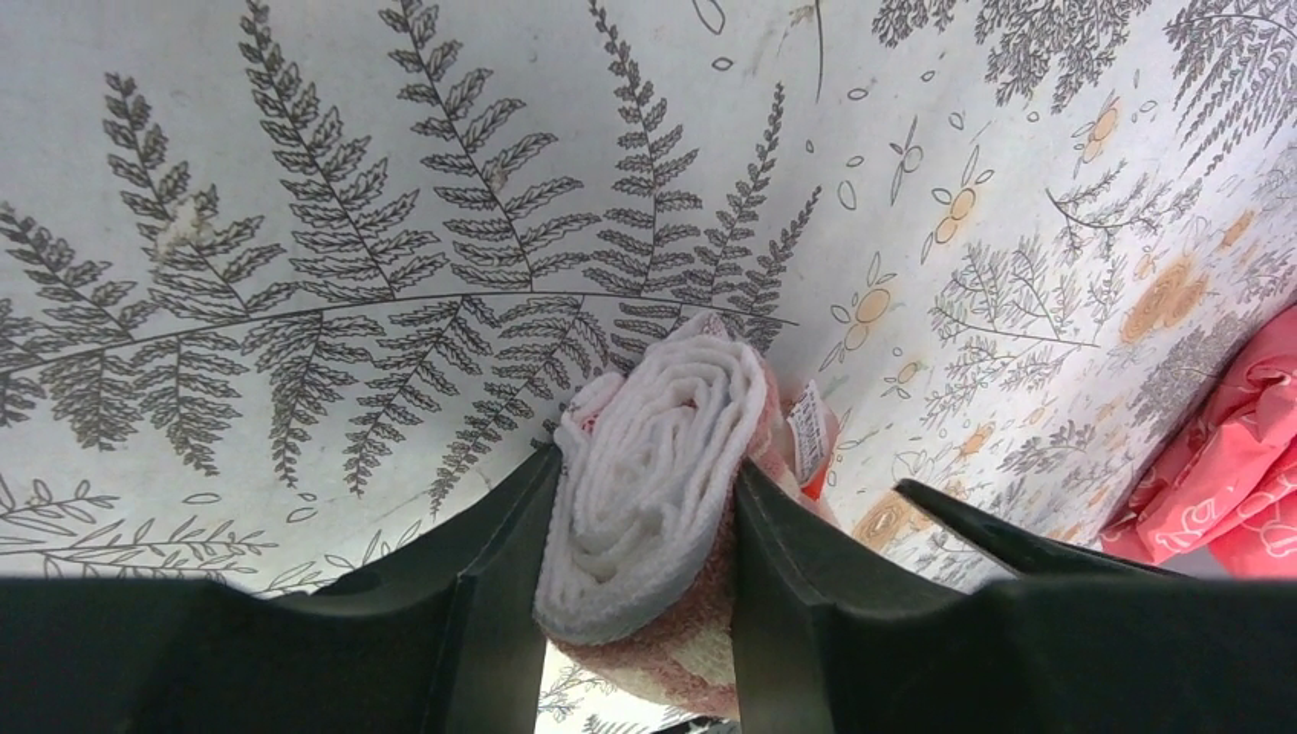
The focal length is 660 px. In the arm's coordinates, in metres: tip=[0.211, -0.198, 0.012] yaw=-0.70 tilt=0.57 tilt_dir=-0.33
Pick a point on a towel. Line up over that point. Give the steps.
Towel: at (664, 427)
Going straight down, the gripper lands at: (616, 430)
Error right in the image ≈ 0.000 m
Error up in the image ≈ 0.018 m
Image right, in the arm's axes = (cos(yaw), sin(yaw)) = (cos(-0.70), sin(-0.70)) = (0.765, -0.644)
Image up, in the arm's axes = (-sin(yaw), cos(yaw)) = (0.644, 0.765)
Move = error right · image right + error up · image up = 0.000 · (0.765, -0.644) + 0.018 · (0.644, 0.765) = (0.012, 0.014) m
Goal = tip + move = (0.211, -0.198) + (0.012, 0.014) = (0.223, -0.184) m
Distance to move = √(0.012² + 0.014²) = 0.018 m
Lined up to begin with (within 0.02 m)? 0.018 < 0.02, so yes
